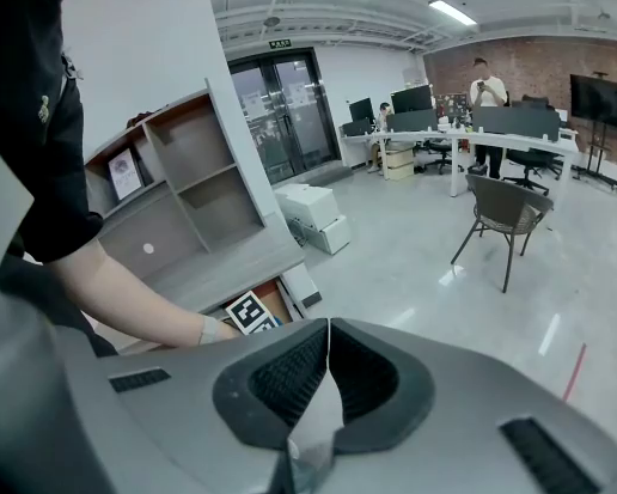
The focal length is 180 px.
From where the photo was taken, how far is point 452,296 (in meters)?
0.94

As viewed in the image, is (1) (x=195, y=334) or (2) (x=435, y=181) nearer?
(1) (x=195, y=334)

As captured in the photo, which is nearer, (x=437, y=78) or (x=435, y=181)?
(x=435, y=181)

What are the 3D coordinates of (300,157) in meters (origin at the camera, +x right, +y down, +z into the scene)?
(-0.183, -1.840, 3.466)

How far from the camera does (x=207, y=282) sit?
563 mm

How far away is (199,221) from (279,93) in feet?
11.18

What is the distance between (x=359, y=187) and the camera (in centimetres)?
289.3

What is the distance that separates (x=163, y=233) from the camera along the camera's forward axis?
0.73 m

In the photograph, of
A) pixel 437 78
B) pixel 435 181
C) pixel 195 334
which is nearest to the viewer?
pixel 195 334

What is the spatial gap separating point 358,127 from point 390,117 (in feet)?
2.90

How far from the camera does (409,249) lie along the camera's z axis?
1.40 m

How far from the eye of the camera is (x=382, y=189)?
8.327 feet

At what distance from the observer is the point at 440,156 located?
10.025ft

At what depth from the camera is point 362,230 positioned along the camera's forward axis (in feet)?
6.03

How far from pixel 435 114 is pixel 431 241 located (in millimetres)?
1489

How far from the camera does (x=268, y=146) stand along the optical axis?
3169mm

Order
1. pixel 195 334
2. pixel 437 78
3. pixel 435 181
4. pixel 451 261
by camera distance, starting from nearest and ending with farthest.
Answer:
pixel 195 334 < pixel 451 261 < pixel 435 181 < pixel 437 78

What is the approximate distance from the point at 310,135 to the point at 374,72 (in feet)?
7.49

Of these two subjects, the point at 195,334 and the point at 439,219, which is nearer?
the point at 195,334

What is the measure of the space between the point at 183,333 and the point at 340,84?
448.2 cm

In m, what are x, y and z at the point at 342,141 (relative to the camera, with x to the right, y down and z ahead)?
(0.712, -2.283, 3.499)

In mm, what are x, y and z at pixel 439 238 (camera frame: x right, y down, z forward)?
(1157, -60, 1368)

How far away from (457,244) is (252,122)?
3642mm
